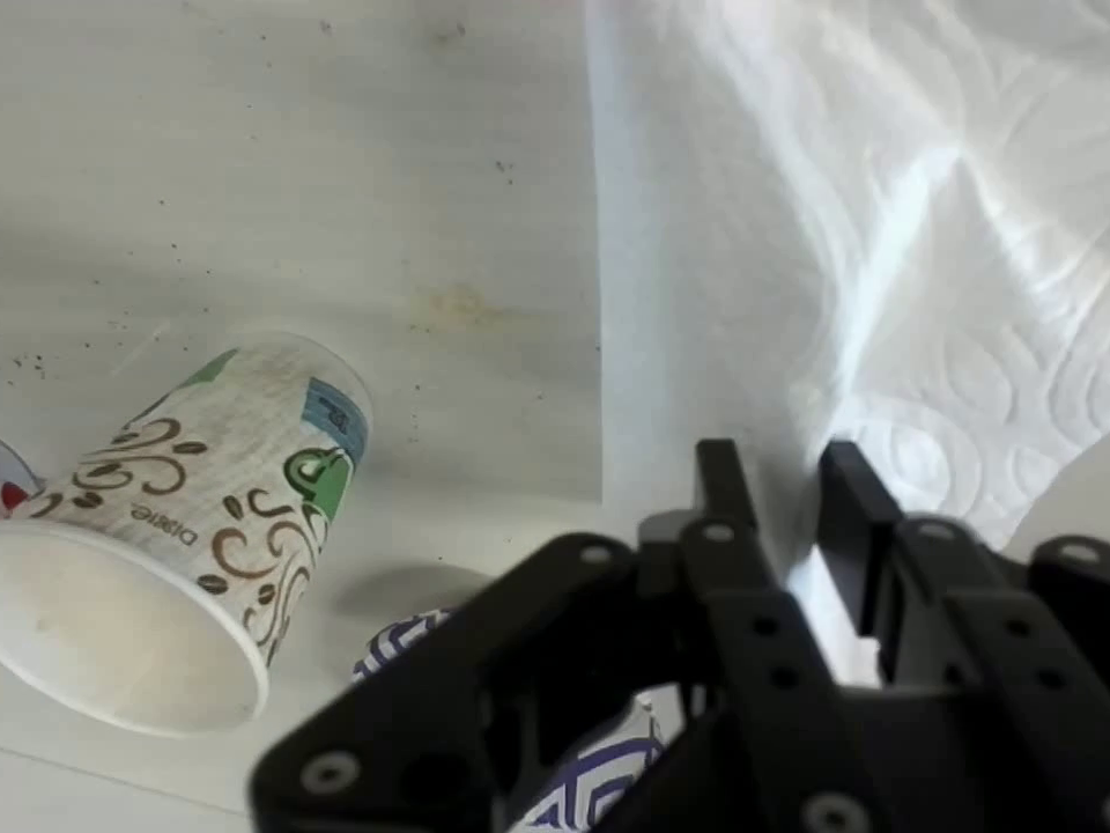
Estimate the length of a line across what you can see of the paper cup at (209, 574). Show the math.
Physical size ≈ 7.8 cm
Opposite edges: (114, 437), (270, 661)
Apparent size = √((270 - 114)² + (661 - 437)²) = 273 px
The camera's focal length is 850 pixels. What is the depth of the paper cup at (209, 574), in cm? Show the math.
Depth = focal length · physical size / apparent size = 850 · 7.8 / 273 = 24.3 cm
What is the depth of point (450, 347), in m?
0.294
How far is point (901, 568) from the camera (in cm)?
13.0
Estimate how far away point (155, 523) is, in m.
0.218
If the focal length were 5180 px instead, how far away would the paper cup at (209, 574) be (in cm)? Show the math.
Depth = focal length · physical size / apparent size = 5180 · 7.8 / 273 = 148.0 cm
